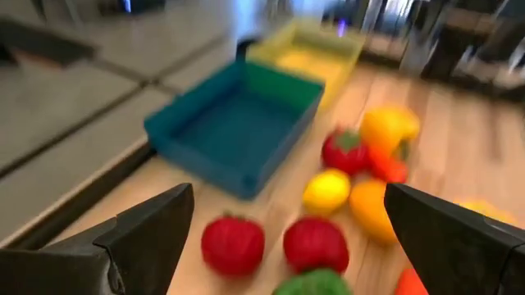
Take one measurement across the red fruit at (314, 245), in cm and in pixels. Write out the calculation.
True size: about 6.2 cm
Opposite edges: (284, 245), (345, 245)
Size in pixels = 345 - 284 = 61 px
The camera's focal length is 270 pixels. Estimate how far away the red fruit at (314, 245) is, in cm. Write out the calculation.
Distance = focal length * true size / size in pixels = 270 * 6.2 / 61 = 27.4 cm
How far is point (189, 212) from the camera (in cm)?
10.2
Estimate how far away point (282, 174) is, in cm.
39.8
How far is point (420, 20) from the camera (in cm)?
43.5
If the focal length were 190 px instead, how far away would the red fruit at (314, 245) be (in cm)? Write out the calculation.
Distance = focal length * true size / size in pixels = 190 * 6.2 / 61 = 19.3 cm
